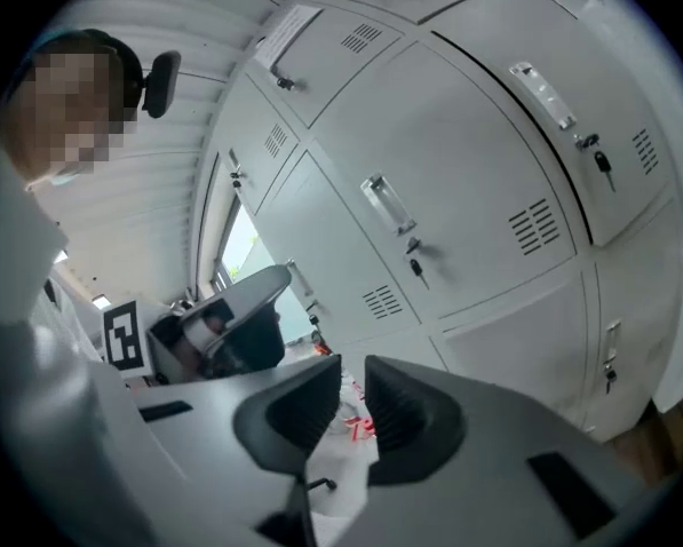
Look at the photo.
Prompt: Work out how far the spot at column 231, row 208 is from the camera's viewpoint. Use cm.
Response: 196.5 cm.

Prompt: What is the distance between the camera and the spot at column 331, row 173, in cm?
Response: 29.5 cm.

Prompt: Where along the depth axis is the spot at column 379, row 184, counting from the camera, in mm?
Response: 257 mm.

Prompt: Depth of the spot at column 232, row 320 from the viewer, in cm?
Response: 12.4 cm.

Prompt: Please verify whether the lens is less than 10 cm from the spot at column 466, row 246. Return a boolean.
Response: False

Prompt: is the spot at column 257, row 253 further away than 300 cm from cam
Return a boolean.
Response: False

